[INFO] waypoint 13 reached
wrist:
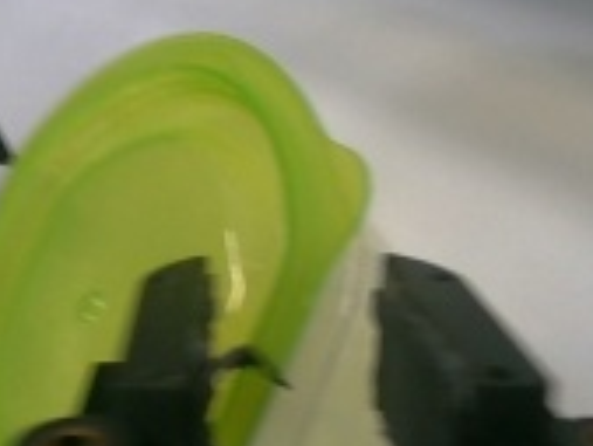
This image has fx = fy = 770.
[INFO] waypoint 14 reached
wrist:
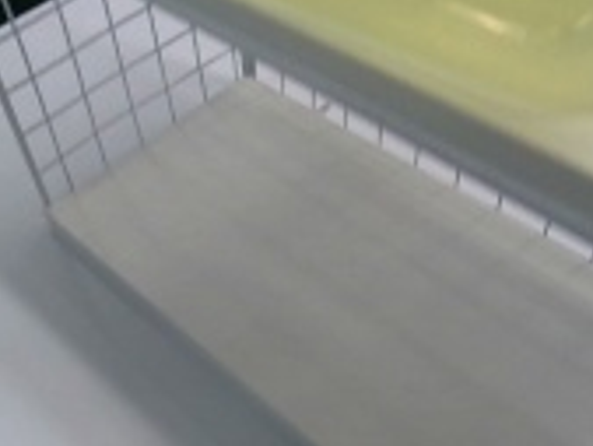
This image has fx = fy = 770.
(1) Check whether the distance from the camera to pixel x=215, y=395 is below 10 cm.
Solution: no
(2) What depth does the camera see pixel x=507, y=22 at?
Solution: about 14.5 cm
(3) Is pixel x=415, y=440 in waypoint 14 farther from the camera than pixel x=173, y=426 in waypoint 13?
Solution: yes
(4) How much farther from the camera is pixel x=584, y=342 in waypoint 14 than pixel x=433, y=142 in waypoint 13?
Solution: 15.5 cm
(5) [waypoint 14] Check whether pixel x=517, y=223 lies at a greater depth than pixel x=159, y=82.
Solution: no
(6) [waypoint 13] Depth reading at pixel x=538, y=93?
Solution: about 16.4 cm
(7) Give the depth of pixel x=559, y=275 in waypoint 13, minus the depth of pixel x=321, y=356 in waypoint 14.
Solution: -18.7 cm
